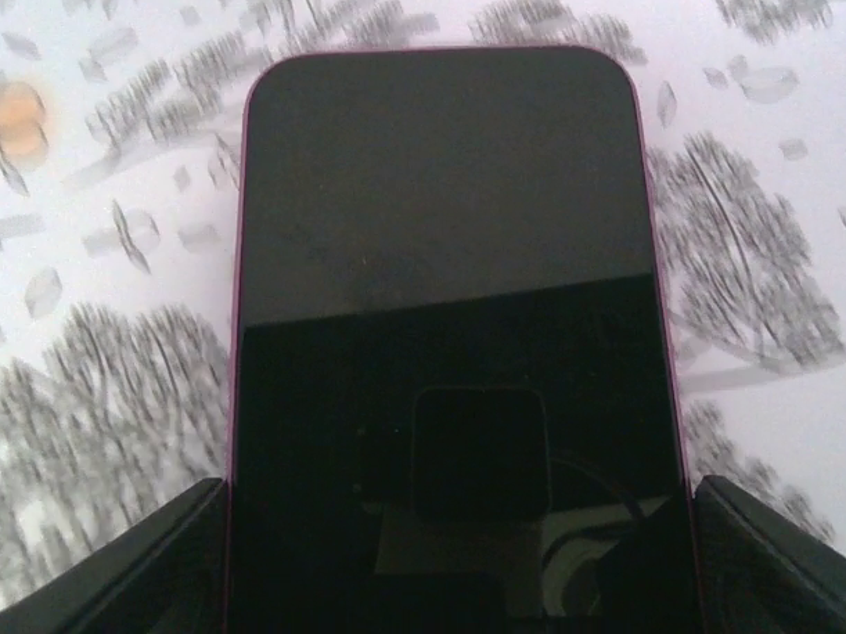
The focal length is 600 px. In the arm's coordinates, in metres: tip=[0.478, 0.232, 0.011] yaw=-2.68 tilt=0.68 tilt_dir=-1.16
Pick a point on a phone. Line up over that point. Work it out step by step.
Phone: pixel (459, 440)
Spot straight below the gripper: (471, 518)
Offset right in the image ≈ -0.003 m
Offset up in the image ≈ 0.013 m
Image right, in the arm's axes = (cos(yaw), sin(yaw)) = (cos(-2.68), sin(-2.68)) = (-0.895, -0.445)
Image up, in the arm's axes = (-sin(yaw), cos(yaw)) = (0.445, -0.895)
Move = offset right × image right + offset up × image up = -0.003 × (-0.895, -0.445) + 0.013 × (0.445, -0.895) = (0.008, -0.010) m
Goal = tip + move = (0.478, 0.232) + (0.008, -0.010) = (0.486, 0.222) m
Distance to move = √(0.008² + (-0.010)²) = 0.013 m
Already lined up (within 0.02 m)? 0.013 < 0.02, so yes
